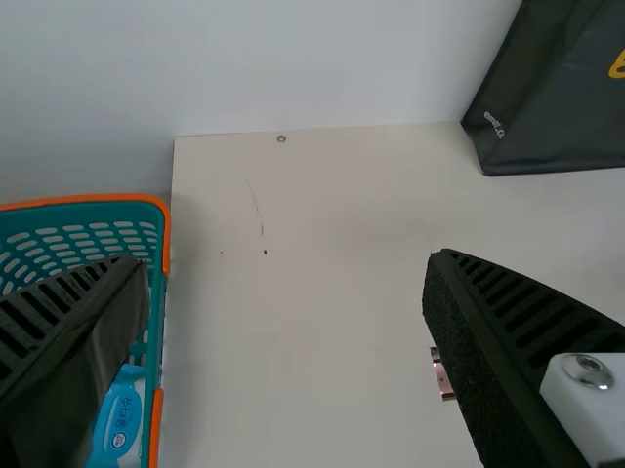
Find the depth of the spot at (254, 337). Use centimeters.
Around 45.2cm.
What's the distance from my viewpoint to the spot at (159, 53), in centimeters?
48.5cm.
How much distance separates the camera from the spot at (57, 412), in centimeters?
The spot at (57, 412) sits about 7.1cm away.
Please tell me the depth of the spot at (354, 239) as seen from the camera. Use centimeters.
53.0cm from the camera.
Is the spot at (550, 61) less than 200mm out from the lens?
no
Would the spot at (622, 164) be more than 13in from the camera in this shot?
yes
